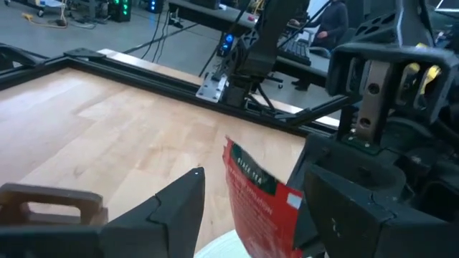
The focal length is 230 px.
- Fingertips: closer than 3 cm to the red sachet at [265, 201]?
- yes
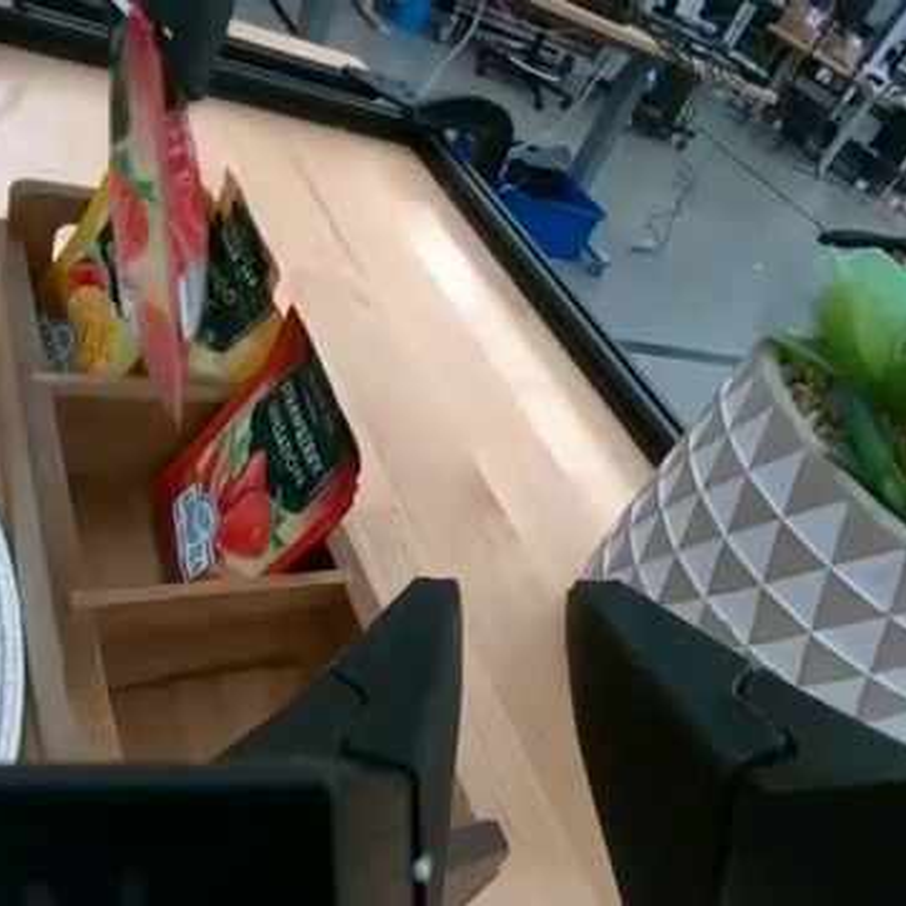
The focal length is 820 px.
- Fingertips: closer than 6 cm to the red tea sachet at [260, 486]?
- no
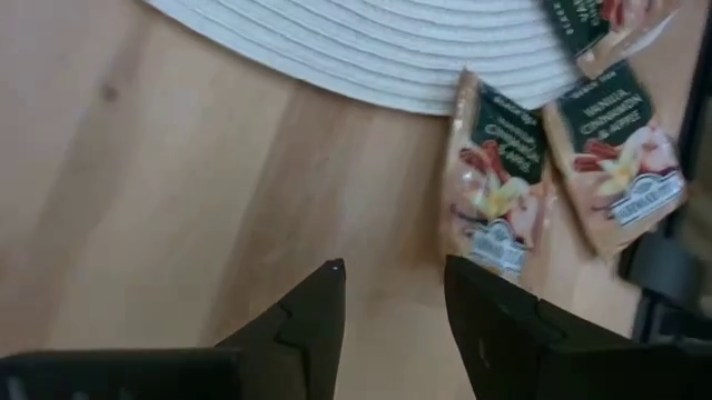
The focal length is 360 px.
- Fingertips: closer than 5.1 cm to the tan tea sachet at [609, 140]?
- no
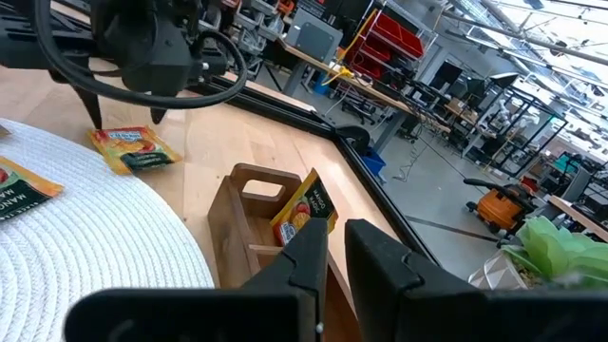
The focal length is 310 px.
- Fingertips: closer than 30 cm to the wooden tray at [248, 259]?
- yes
